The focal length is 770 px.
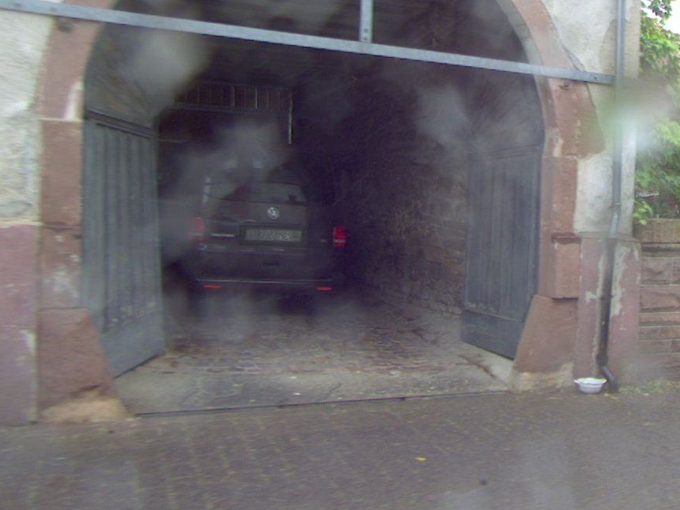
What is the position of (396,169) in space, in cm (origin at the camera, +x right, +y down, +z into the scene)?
(77, -110, 1025)

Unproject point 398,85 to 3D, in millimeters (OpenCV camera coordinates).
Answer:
(782, -2152, 10127)

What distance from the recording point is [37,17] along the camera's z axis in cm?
533

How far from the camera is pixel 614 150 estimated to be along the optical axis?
6.35m

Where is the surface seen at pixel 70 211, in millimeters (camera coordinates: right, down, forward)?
(-1788, -284, 5627)

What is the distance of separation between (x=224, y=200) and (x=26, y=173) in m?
3.31

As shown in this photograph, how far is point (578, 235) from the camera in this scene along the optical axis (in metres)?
6.46

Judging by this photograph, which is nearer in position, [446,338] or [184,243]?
[446,338]

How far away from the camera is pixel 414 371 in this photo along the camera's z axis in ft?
22.5

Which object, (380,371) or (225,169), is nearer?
(380,371)

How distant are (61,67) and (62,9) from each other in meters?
0.35

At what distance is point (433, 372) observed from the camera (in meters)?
6.93

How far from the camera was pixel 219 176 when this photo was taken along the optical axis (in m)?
8.58

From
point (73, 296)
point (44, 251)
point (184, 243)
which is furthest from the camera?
point (184, 243)

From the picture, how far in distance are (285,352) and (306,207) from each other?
1.96 m

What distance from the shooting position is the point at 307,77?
14329 mm

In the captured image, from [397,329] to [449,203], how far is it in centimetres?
152

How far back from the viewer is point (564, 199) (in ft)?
21.1

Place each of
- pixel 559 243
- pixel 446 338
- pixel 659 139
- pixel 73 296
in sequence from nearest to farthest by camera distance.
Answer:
pixel 73 296
pixel 559 243
pixel 659 139
pixel 446 338

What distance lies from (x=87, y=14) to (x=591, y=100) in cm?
395

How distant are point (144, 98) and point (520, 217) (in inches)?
134

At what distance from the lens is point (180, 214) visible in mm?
8538
